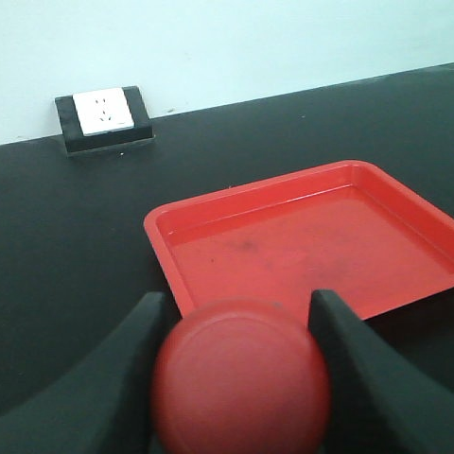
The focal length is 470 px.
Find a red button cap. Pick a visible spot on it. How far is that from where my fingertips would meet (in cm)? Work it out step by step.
Where the fingertips would meet: pixel (243, 322), depth ≈ 12.0 cm
Red button cap: pixel (239, 378), depth ≈ 9.0 cm
Ahead = object depth - fingertip depth = 9.0 - 12.0 = -3.0 cm
Right of the fingertips ≈ -0.1 cm
Down from the fingertips ≈ 0.3 cm
Total distance = √(ahead² + right² + down²) = √((-3.0)² + (-0.1)² + 0.3²) = 3.0 cm
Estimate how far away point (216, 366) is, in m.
0.09
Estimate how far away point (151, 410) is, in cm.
9.8
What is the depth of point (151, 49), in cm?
85.1
